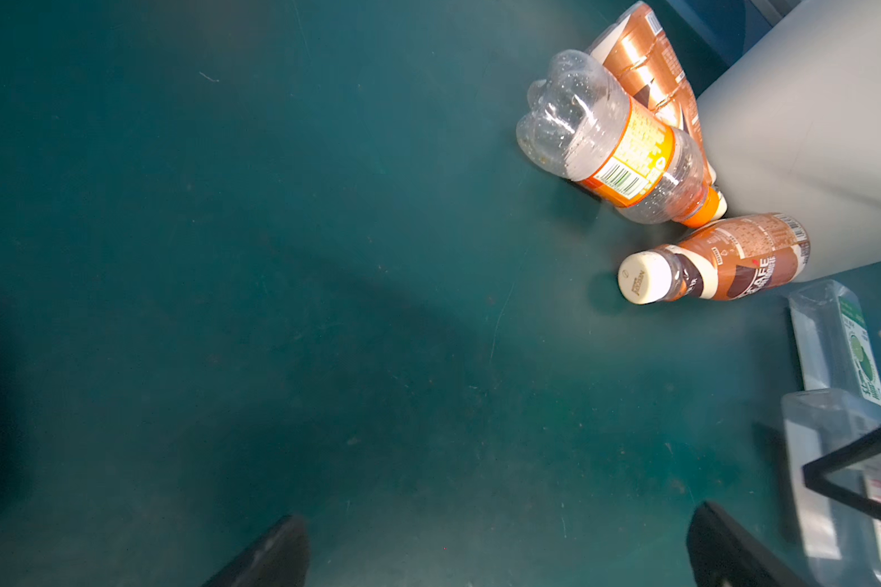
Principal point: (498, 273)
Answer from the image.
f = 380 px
Question: Using the camera's axis convention (x right, y down, z forward), give the vector in cm that goes from the gripper's fingertips to the orange label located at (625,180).
Answer: (8.3, -12.3, 14.0)

Question: What translation, in cm, carries the fingertip point onto the brown-label bottle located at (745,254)? Express it along the camera axes: x right, y down, z forward.
Answer: (17.5, -8.3, 16.6)

